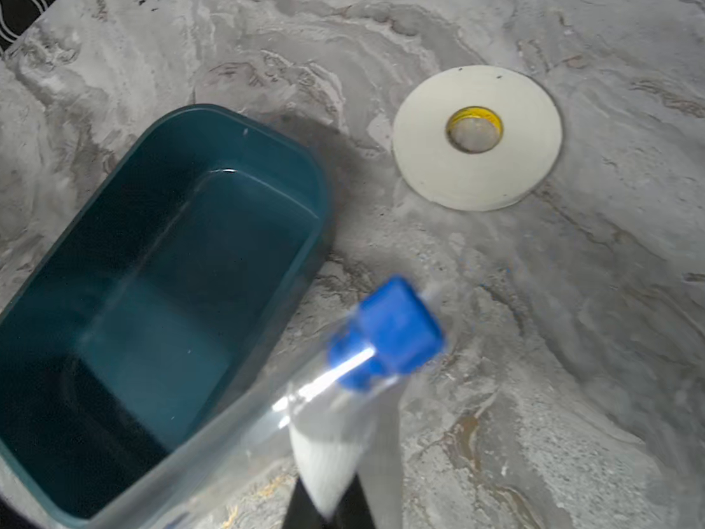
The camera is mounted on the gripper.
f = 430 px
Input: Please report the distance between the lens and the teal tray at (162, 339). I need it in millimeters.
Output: 320 millimeters.
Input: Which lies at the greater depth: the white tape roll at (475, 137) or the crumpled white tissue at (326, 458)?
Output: The white tape roll.
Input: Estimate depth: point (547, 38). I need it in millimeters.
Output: 356 millimeters.
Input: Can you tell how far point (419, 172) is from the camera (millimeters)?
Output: 325 millimeters.
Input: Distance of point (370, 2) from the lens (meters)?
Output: 0.403 meters.
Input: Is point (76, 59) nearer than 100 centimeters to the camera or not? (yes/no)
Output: Yes.
